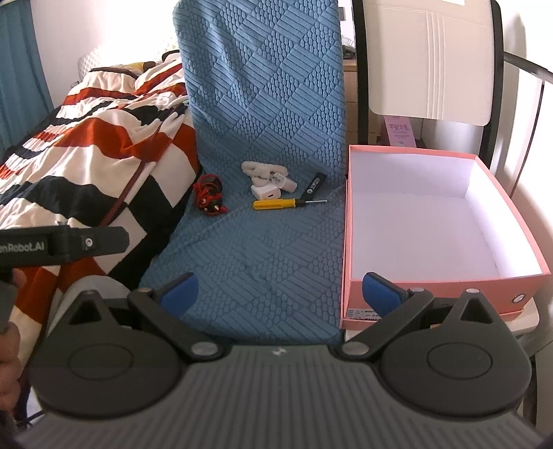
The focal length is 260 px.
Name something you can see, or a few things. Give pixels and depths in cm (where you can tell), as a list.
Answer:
- pink box (359, 276)
- black stick (314, 187): 55.8 cm
- fluffy white clip (257, 169): 57.7 cm
- blue mat (262, 263): 45.5 cm
- yellow screwdriver (276, 204): 53.9 cm

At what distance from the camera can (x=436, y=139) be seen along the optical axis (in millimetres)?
1023

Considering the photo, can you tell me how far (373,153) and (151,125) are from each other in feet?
1.651

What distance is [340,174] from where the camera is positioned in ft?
1.853

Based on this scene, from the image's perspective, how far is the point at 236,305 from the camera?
0.402 metres

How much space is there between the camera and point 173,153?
0.531m

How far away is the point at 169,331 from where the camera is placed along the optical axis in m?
0.061

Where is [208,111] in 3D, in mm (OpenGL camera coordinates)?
(-163, 240, -526)

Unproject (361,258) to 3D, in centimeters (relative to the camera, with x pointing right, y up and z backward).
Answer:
(13.5, -6.9, -41.1)

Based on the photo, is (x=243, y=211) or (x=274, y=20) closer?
(x=274, y=20)

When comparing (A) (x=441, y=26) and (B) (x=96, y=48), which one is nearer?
(A) (x=441, y=26)

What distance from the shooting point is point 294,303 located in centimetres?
38.6

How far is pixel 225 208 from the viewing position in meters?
0.556

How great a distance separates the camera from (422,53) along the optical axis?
370mm

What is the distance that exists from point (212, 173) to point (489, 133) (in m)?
0.696

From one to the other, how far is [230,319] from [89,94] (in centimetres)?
134.8

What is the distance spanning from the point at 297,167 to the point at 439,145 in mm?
841
